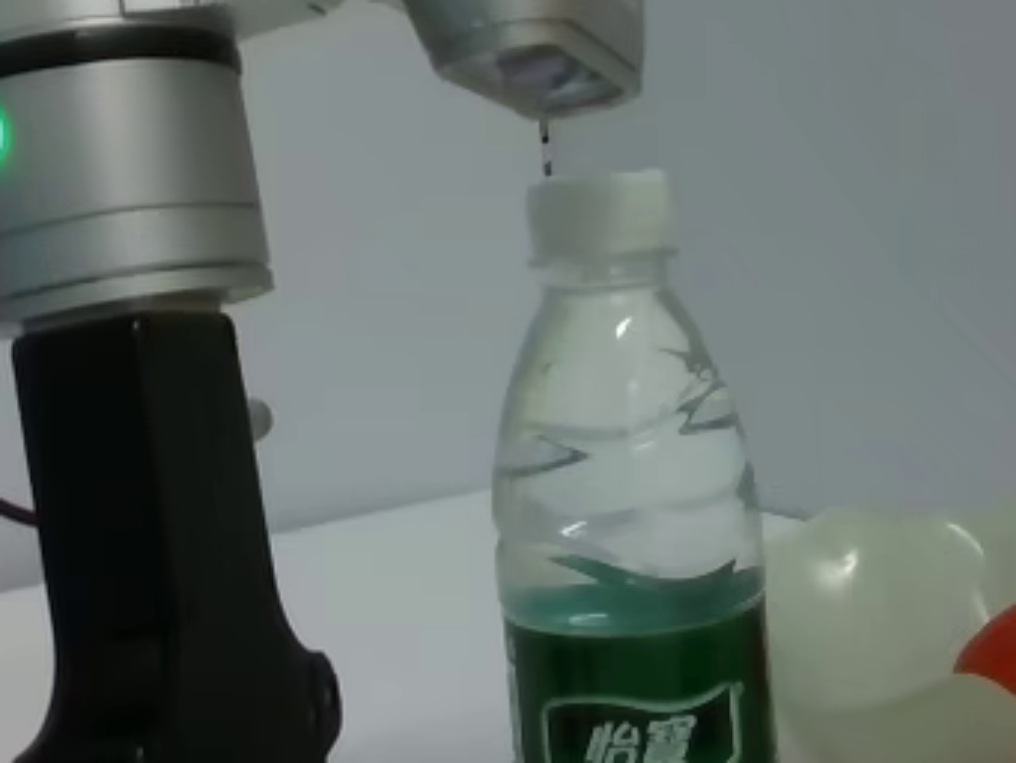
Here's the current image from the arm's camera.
Query: What's the grasp width for the bottle cap @ [585, 216]? Answer in a sentence.
Result: The span of the bottle cap @ [585, 216] from edge to edge is 1.7 cm.
Query: The length of the bottle cap @ [585, 216] is what? Answer in a sentence.
Result: At its longest, the bottle cap @ [585, 216] measures roughly 3.0 cm.
Query: Report the depth value at the bottle cap @ [585, 216]. Answer in a sentence.
Result: The bottle cap @ [585, 216] has a depth from the camera of 38.6 cm.
